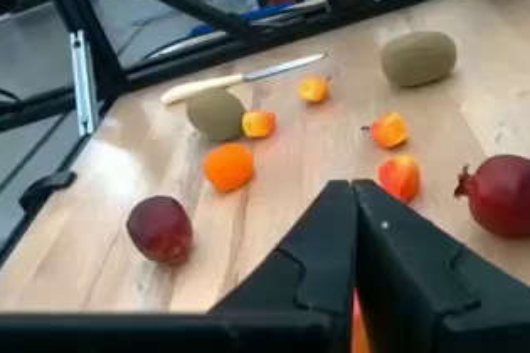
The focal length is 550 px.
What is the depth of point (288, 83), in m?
0.632
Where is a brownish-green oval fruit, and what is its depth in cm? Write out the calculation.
Location: (421, 52)
Endpoints: (382, 59), (455, 59)
Size in pixels = 455 - 382 = 73 px
True size: about 6.7 cm
Distance = focal length * true size / size in pixels = 550 * 6.7 / 73 = 50.5 cm
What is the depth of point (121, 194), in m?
0.522
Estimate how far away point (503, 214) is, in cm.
30.1
